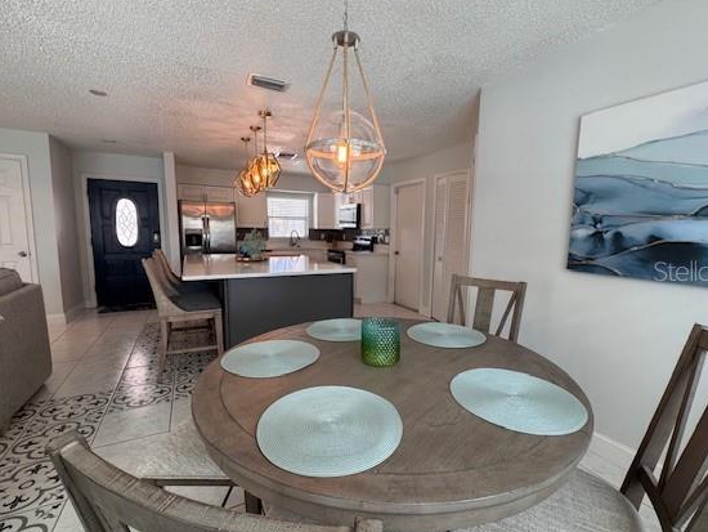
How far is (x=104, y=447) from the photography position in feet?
6.43

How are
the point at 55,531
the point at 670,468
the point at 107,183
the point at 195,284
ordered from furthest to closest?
the point at 107,183
the point at 195,284
the point at 55,531
the point at 670,468

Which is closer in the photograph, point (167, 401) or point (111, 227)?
point (167, 401)

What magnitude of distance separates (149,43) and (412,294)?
4.19m

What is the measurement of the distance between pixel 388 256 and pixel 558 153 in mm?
3796

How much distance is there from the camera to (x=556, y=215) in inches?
81.8

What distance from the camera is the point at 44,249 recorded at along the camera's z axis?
14.1ft

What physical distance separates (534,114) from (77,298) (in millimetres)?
6042

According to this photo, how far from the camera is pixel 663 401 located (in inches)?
38.8

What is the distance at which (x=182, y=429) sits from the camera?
1.30 metres

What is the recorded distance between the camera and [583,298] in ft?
6.42

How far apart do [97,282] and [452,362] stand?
6017mm

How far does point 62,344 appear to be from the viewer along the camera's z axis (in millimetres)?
3675

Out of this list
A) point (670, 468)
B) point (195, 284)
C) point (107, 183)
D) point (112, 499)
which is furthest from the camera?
point (107, 183)

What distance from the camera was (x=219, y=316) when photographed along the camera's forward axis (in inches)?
116

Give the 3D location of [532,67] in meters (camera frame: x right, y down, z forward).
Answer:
(1.15, -1.27, 2.19)

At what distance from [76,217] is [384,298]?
4.81m

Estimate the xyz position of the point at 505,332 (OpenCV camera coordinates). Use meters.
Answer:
(1.14, 0.50, 2.53)

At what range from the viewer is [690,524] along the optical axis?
63 centimetres

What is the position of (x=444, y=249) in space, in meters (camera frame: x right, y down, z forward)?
(1.21, -0.22, 4.53)

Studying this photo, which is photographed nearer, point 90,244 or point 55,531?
point 55,531

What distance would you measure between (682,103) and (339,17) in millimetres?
1688

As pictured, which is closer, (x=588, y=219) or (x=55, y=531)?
(x=55, y=531)
